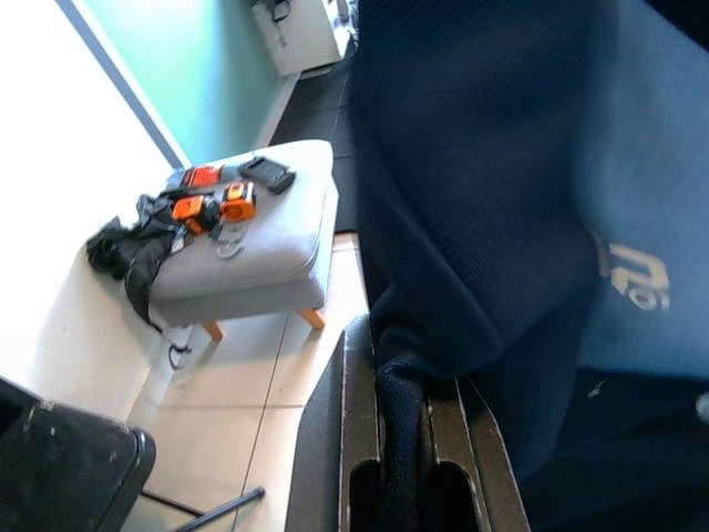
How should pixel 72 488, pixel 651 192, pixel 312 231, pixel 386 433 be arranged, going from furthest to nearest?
pixel 312 231
pixel 72 488
pixel 651 192
pixel 386 433

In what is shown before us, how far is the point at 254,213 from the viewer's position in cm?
110.3

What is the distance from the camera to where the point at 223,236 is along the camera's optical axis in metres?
1.074

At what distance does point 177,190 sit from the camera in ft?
4.158

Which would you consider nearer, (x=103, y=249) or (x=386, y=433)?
(x=386, y=433)

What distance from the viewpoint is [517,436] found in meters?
0.083

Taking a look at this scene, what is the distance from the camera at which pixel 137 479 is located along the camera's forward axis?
31.26 inches

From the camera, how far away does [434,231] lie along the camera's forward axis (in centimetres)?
7.1

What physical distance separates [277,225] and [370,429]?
1.010 meters

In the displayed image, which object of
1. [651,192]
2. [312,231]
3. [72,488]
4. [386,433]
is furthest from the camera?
[312,231]

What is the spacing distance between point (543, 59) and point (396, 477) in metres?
0.071

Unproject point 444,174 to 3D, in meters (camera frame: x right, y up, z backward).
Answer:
(0.014, 0.015, -0.073)

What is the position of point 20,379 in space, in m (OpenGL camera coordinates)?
(-0.698, -0.237, -0.929)

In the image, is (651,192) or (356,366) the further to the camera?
(651,192)

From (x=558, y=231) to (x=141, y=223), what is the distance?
1.171 m

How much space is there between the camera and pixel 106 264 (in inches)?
42.52

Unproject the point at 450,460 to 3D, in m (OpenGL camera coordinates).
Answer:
(0.013, -0.027, -0.063)

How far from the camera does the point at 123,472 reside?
79.0cm

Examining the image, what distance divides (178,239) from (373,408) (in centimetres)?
113.8

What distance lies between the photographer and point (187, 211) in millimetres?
1073

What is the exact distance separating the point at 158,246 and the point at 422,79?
1119 millimetres

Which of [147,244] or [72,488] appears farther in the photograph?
[147,244]
